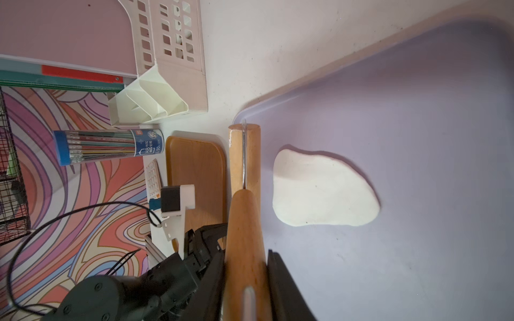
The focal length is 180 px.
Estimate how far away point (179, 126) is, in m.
0.430
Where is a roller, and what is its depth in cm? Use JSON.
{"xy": [245, 155], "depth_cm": 15.4}
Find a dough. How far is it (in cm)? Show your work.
Pixel: (323, 188)
Edge pixels: (273, 187), (373, 189)
Apparent span = √((373 − 273)² + (189 − 187)²) = 100 px
Actual span ≈ 12.1 cm
Depth = focal length × actual span / apparent span = 180 × 12.1 / 100 = 21.8 cm
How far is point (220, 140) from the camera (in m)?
0.335
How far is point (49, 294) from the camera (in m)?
0.522
